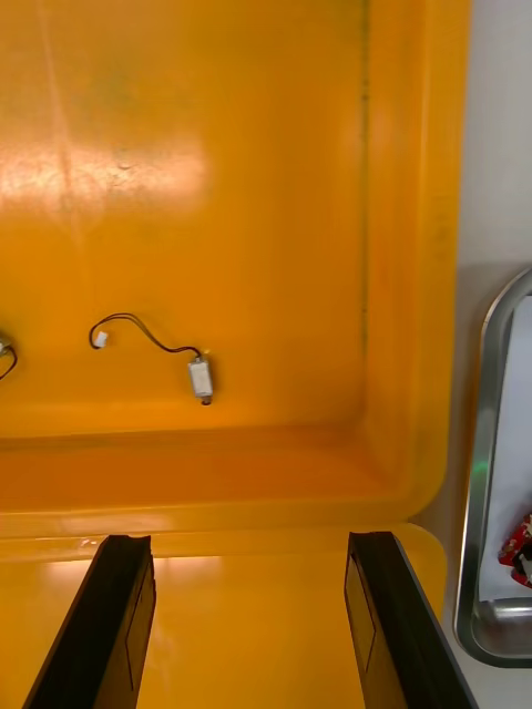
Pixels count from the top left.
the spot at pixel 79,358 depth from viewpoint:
0.248 m
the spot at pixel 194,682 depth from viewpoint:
0.317 m
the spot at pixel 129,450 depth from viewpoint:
0.249 m
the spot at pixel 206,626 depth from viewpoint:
0.302 m
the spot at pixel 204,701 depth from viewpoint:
0.322 m
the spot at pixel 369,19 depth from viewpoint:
0.200 m
